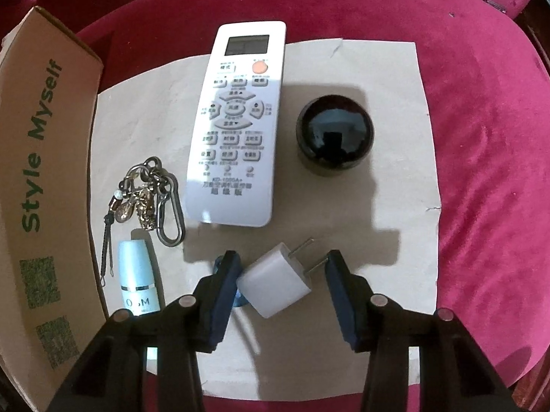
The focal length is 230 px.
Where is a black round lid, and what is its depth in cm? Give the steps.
Location: (335, 134)
Edge pixels: (296, 132), (373, 132)
Size in pixels = 373 − 296 = 77 px
Actual size ≈ 3.5 cm
Distance = focal length × actual size ÷ size in pixels = 230 × 3.5 ÷ 77 = 10.5 cm
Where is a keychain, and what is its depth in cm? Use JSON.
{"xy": [147, 198], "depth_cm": 13.6}
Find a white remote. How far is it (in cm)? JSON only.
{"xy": [238, 122], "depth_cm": 11.6}
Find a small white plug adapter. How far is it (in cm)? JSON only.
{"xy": [275, 283], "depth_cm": 10.0}
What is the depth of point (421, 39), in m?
0.131
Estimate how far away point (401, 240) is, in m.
0.125
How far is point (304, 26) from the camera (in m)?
0.138
